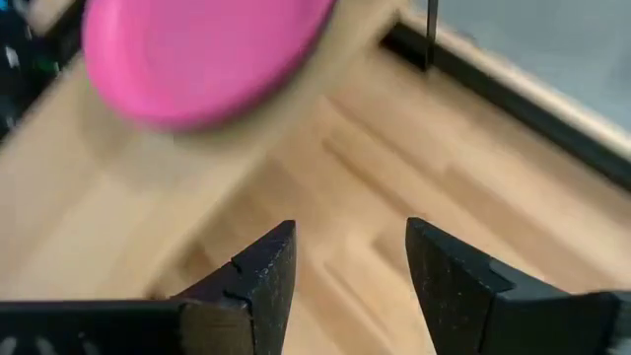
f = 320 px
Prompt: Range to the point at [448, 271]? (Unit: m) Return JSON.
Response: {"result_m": 0.076}

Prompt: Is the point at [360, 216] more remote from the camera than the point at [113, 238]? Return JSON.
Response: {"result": true}

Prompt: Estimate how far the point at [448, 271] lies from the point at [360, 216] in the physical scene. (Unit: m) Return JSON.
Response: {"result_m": 0.252}

